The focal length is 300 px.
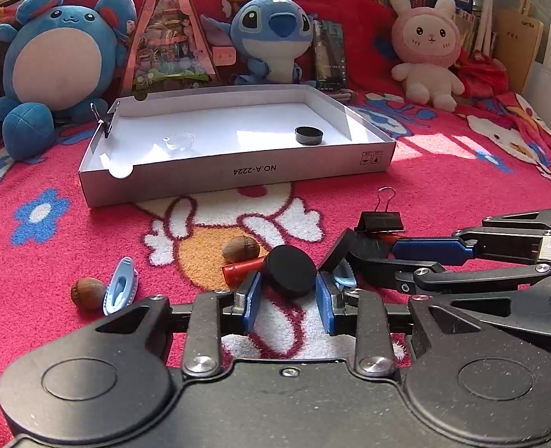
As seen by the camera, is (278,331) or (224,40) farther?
(224,40)

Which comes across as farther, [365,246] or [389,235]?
[389,235]

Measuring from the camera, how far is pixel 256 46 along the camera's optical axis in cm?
42.6

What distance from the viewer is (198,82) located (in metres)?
0.435

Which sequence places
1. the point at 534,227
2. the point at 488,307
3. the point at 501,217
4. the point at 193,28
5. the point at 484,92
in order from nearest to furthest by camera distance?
1. the point at 488,307
2. the point at 534,227
3. the point at 501,217
4. the point at 193,28
5. the point at 484,92

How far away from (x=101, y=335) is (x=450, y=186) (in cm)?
33.3

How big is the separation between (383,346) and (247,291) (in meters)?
0.065

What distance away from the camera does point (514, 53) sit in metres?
0.496

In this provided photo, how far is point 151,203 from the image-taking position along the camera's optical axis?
0.752 feet

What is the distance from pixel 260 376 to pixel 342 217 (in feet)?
0.624

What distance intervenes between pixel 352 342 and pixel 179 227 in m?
0.140

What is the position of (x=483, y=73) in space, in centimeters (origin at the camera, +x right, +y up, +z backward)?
(52.3, 37.2, -54.3)

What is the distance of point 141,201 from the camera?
0.754 ft

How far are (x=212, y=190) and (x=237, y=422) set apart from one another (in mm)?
215

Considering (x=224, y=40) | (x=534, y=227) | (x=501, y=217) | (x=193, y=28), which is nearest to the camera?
(x=534, y=227)

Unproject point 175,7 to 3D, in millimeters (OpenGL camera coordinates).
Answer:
(-159, 327, -350)

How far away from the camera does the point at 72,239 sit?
18.8 centimetres

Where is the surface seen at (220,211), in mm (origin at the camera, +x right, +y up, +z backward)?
(-43, 10, -229)

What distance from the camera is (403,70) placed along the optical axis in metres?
0.554

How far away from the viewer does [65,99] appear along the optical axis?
1.091 ft

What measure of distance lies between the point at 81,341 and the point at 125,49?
477 mm

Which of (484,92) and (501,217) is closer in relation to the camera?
(501,217)

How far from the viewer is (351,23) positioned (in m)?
0.521
